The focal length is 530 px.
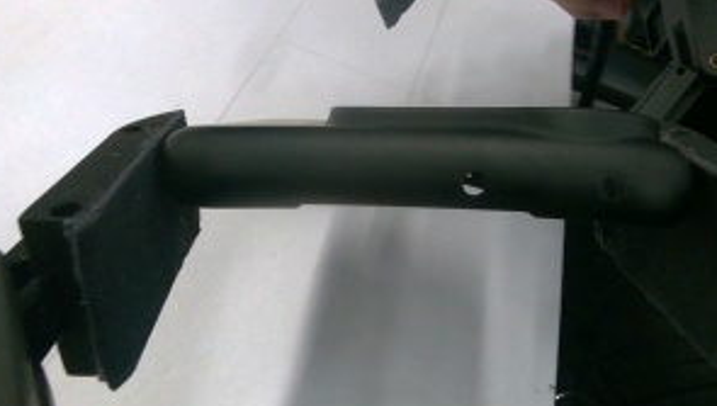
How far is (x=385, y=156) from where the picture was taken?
87 mm

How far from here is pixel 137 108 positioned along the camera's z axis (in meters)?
0.28

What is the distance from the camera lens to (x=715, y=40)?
6.65 inches

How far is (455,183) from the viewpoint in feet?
0.28

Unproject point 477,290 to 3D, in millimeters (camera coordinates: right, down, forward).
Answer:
(59, 43, 263)

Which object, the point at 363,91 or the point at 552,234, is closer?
the point at 552,234

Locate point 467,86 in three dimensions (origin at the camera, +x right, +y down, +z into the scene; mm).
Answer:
(74, -79, 354)

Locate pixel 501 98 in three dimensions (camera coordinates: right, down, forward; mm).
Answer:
(97, -71, 355)

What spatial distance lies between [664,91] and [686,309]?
0.11 meters

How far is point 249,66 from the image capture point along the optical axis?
1.029 ft

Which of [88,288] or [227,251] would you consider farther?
[227,251]

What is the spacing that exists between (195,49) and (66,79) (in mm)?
72

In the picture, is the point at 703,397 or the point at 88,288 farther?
the point at 703,397

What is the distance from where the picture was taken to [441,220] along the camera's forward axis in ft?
0.93

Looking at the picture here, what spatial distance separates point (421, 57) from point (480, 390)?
222 millimetres

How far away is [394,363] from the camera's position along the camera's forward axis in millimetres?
232

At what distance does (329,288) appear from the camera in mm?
245

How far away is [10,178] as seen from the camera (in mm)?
237

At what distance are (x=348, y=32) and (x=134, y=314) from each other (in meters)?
0.30

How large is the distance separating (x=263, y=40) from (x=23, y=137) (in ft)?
0.48

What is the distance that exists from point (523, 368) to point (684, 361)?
0.08 metres

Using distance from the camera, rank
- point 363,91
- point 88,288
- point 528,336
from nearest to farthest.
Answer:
point 88,288, point 528,336, point 363,91

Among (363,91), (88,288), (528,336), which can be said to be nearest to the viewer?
(88,288)
